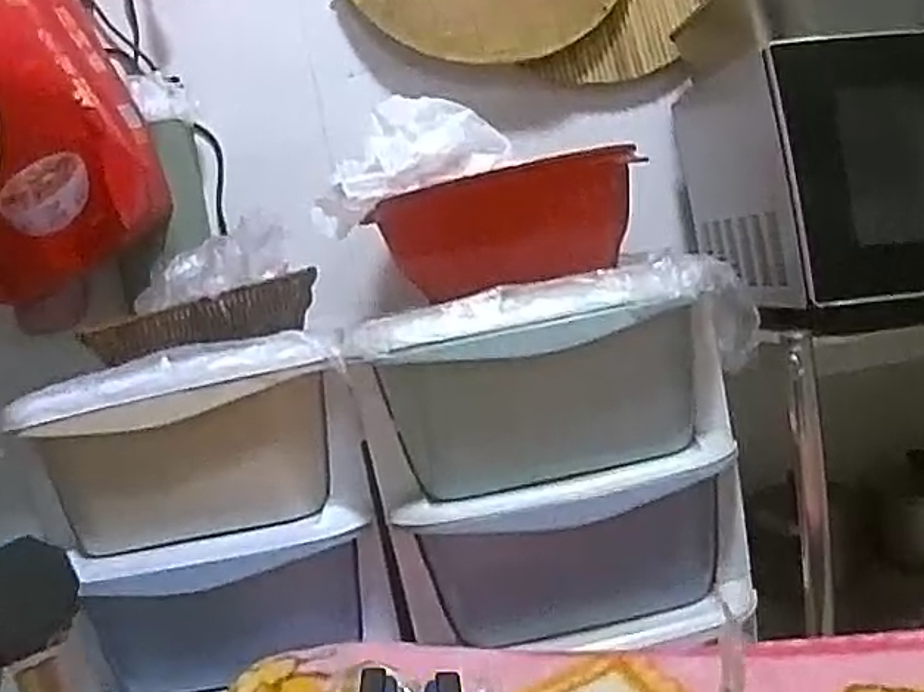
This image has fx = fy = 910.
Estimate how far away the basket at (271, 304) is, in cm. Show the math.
Physical span ≈ 23.0 cm
Edge pixels: (95, 353), (312, 295)
Span in pixels = √((312 - 95)² + (353 - 295)²) = 225 px
Depth = focal length × physical span / span in pixels = 910 × 23.0 / 225 = 93.0 cm
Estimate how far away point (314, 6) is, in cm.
106.6
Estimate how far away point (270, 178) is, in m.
1.115
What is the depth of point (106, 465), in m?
0.867
